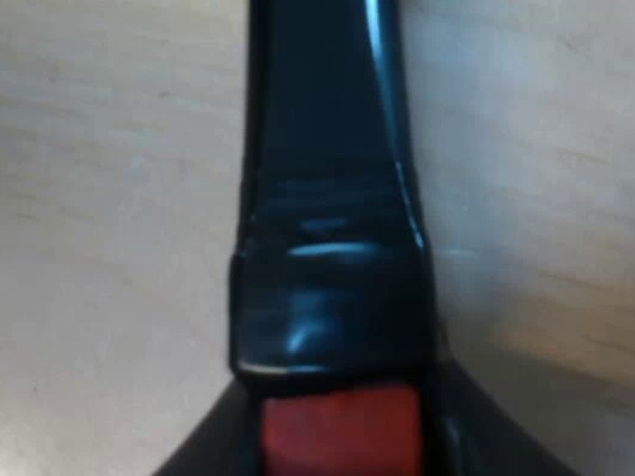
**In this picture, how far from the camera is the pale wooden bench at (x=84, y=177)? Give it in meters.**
0.143 meters

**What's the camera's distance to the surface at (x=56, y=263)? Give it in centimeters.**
14.0 centimeters

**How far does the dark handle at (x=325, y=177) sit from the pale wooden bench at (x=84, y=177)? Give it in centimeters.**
6.7 centimeters

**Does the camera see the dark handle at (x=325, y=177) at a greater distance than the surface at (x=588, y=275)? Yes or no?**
no

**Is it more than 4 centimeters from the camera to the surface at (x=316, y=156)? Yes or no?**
yes

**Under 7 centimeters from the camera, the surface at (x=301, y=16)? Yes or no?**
no

